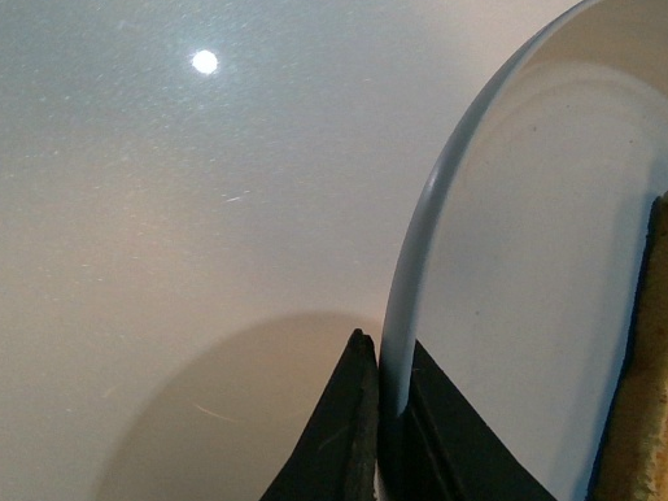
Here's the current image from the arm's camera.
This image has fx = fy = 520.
Q: Give the 3D distance separating the spot at pixel x=292, y=88 and the spot at pixel x=36, y=351. Reply in plain English.
A: About 18.7 cm, straight-line.
Q: From the camera, how far is the spot at pixel x=160, y=319? Reply in plain English.
A: About 25.0 cm from the camera.
Q: What distance separates the spot at pixel x=160, y=319 from the spot at pixel x=250, y=204? Reply in plain English.
A: About 7.5 cm, straight-line.
Q: Which is farther from the spot the photo was taken from, the spot at pixel x=36, y=351 or the spot at pixel x=250, y=204? Reply in plain English.
A: The spot at pixel x=250, y=204 is the more distant one.
Q: what depth is the spot at pixel x=204, y=66 at
Reply in plain English.
A: Close to 27.3 cm.
Q: As seen in the photo, which lies farther from the camera: the spot at pixel x=170, y=375 or the spot at pixel x=292, y=88? Reply in plain English.
A: The more distant is the spot at pixel x=292, y=88.
Q: How far off is the spot at pixel x=101, y=107 from whoever took this picture? Reply in plain English.
A: The camera is 25.0 cm from the spot at pixel x=101, y=107.
